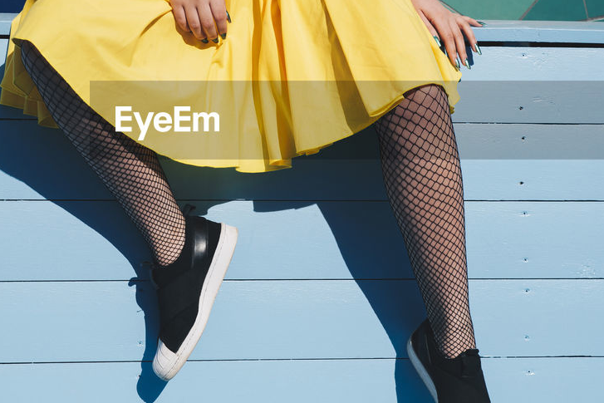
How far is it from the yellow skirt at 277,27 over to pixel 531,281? Around 563 mm
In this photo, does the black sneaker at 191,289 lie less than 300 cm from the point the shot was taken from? Yes
